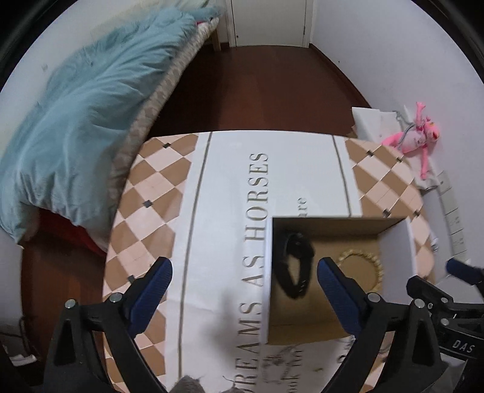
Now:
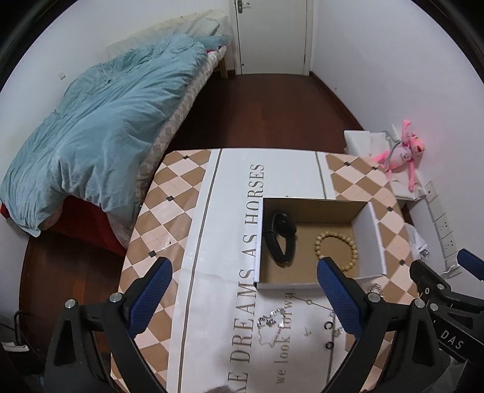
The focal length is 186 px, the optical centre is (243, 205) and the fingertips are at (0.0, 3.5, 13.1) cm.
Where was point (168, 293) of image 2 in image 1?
[155, 327]
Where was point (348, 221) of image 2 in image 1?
[374, 233]
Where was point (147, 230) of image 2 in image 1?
[123, 247]
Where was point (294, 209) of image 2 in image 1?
[313, 226]
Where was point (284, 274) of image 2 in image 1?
[297, 307]
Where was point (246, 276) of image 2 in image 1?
[248, 311]
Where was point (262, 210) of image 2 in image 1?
[271, 229]
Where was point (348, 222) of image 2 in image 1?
[374, 234]
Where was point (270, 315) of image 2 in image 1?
[277, 354]
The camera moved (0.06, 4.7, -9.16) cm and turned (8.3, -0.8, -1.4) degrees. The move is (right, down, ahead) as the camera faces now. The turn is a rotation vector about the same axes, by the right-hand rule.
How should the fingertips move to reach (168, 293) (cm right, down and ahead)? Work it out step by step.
Same point in image 1: (155, 327)
Lens distortion: too large to triangulate
Depth by eye ≈ 25.8 cm
Right of the camera ≈ -12.1 cm
Down from the camera ≈ 14.1 cm
Offset = (right, down, depth) - fingertips = (-12.1, 14.1, 25.8) - (0.0, 3.5, 13.1) = (-12.1, 10.6, 12.7) cm
Between the fingers? no
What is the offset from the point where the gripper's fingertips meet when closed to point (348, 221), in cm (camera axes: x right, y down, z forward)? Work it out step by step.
Same point in image 1: (374, 233)
Lens distortion: too large to triangulate
Depth by eye ≈ 29.4 cm
Right of the camera ≈ 18.9 cm
Down from the camera ≈ 2.8 cm
Offset = (right, down, depth) - fingertips = (18.9, 2.8, 29.4) - (0.0, 3.5, 13.1) = (18.9, -0.7, 16.3) cm
Between the fingers? no
